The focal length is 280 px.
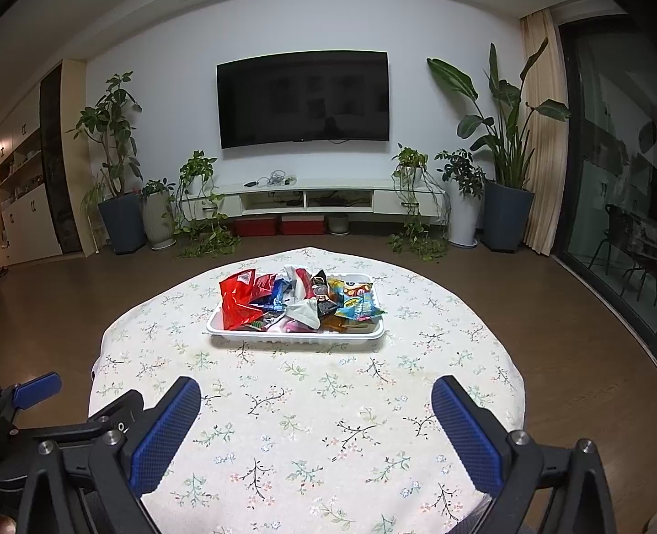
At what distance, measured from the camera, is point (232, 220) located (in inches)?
83.11

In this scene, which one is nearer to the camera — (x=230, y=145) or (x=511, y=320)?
(x=511, y=320)

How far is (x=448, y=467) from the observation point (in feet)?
0.697

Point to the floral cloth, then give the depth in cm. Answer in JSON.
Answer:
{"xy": [306, 437], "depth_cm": 25.8}

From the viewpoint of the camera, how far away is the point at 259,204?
2.134 meters

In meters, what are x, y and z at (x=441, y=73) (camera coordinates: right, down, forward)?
(0.880, -1.516, 1.661)

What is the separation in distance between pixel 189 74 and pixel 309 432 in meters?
2.592

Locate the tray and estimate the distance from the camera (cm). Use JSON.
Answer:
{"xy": [297, 337], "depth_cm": 37.5}

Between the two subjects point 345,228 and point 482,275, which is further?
point 345,228

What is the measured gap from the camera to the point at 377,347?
1.289 feet

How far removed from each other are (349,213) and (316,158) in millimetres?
515

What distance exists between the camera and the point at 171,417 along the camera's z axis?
0.243ft

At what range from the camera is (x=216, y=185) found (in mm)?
2146

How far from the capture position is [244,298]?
440mm

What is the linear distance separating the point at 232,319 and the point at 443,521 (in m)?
0.398

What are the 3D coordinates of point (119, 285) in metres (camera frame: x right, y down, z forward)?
(-1.463, 0.086, 1.570)

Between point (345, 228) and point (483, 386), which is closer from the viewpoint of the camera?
point (483, 386)

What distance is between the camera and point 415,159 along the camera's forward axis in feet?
6.066

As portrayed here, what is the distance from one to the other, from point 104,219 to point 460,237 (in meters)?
2.985
